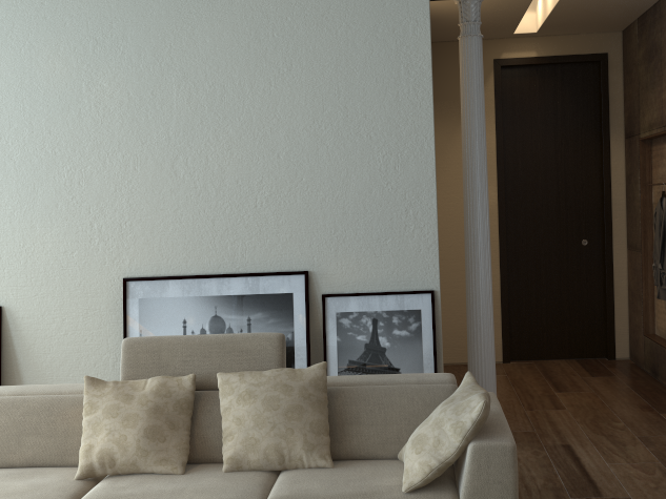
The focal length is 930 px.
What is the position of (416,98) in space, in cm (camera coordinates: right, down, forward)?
(51, -93, 573)

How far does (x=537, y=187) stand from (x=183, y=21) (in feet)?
13.4

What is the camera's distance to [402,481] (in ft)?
12.5

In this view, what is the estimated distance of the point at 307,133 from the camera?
228 inches

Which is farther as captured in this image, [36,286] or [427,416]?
[36,286]

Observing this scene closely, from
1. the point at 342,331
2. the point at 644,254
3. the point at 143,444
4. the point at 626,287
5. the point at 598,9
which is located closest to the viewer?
the point at 143,444

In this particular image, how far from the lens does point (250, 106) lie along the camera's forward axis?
5825mm

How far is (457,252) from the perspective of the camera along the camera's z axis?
8.66 metres

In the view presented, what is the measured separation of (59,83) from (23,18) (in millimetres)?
463

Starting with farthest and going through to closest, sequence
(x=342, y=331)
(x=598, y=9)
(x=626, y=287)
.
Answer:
1. (x=626, y=287)
2. (x=598, y=9)
3. (x=342, y=331)

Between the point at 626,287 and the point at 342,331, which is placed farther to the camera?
the point at 626,287

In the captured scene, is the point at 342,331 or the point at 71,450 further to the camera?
the point at 342,331

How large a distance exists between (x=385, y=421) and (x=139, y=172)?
2.58 meters

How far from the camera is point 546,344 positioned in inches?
343

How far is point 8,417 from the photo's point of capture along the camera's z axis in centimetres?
439

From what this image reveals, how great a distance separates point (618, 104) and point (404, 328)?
390 cm

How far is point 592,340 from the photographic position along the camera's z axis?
868 centimetres

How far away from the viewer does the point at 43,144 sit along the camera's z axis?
5.96 metres

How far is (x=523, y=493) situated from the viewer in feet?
15.8

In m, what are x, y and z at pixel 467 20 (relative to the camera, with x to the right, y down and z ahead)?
(0.88, -1.49, 6.11)

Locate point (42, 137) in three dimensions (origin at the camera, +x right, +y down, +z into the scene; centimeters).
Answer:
(-184, -71, 596)

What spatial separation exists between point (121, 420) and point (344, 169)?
2.31 m

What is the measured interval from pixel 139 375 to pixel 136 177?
1859mm
